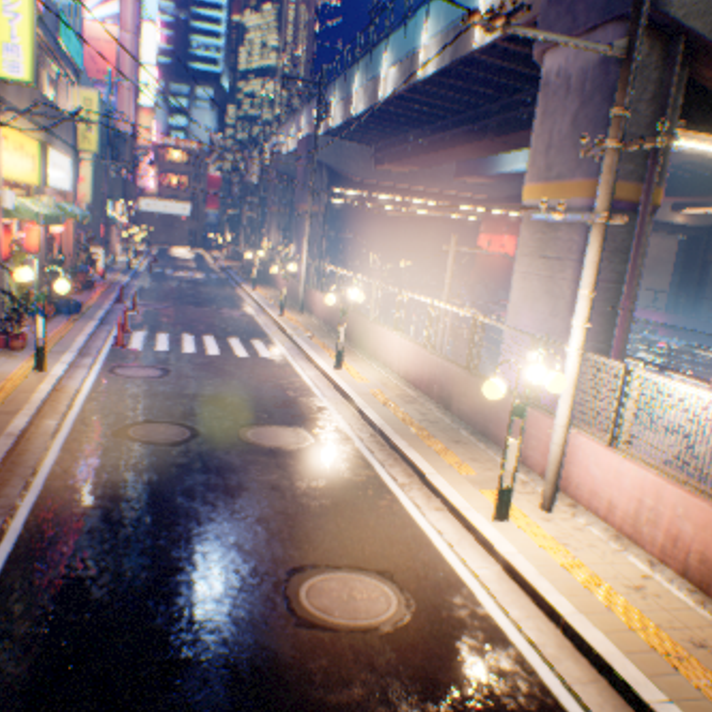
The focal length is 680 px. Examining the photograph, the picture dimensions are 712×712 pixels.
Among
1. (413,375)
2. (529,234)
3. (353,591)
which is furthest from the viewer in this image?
(413,375)

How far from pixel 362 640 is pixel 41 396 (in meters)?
8.90

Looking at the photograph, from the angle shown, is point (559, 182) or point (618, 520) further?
point (559, 182)

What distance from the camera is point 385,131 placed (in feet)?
122

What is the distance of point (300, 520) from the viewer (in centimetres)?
903

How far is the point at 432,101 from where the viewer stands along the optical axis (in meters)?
28.7

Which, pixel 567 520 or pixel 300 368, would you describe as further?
pixel 300 368

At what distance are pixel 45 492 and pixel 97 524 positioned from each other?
1.26m

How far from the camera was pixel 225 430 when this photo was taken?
12.6 meters

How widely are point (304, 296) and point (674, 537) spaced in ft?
83.0

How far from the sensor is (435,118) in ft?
107

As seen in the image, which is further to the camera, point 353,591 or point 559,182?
point 559,182

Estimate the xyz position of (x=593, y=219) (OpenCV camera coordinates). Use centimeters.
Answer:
(307, -174, 899)

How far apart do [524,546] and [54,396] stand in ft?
31.8

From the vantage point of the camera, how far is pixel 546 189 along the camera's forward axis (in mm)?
14870

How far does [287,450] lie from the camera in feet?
39.1

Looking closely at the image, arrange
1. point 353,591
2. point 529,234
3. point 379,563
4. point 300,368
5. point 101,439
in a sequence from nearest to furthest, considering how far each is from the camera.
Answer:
point 353,591
point 379,563
point 101,439
point 529,234
point 300,368

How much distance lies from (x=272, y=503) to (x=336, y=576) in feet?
7.01

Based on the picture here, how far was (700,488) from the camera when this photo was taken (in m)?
7.82

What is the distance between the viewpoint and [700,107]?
46.8ft

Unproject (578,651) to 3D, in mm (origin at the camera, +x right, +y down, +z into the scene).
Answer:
(2197, 2936, 6600)

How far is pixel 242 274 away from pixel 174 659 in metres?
45.1

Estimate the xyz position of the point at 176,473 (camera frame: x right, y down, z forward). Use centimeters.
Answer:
(-271, 180, 1022)
